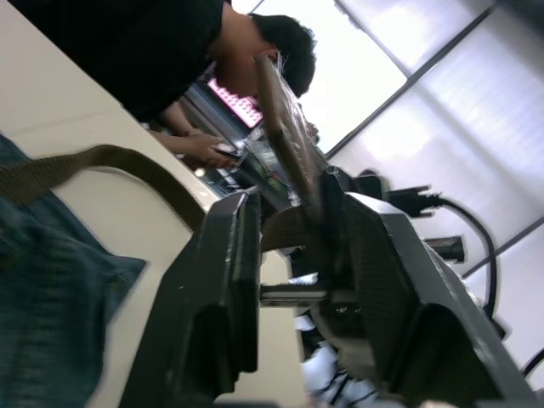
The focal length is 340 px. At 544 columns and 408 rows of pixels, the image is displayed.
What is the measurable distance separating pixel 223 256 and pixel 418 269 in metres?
0.037

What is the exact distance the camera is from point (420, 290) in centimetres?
6.0

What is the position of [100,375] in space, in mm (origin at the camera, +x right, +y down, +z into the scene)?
(-102, 103, 198)

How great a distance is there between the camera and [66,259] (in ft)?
0.700

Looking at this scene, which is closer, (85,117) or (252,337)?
(252,337)

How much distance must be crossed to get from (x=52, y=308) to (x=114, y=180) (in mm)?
195

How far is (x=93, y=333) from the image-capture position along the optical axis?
0.205 metres

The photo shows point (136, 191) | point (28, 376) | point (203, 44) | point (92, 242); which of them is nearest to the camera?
point (28, 376)

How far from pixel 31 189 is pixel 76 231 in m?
0.045

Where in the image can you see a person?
(171,42)

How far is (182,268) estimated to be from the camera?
2.61 inches

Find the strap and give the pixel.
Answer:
(289,127)

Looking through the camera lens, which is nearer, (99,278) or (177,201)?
(99,278)

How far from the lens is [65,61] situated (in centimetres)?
46.2

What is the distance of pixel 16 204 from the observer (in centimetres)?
23.3

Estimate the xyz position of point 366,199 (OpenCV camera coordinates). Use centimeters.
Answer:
(2.6, -0.1, 9.3)

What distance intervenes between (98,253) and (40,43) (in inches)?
14.46

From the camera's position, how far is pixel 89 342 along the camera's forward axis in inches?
7.91

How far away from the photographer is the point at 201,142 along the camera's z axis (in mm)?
996
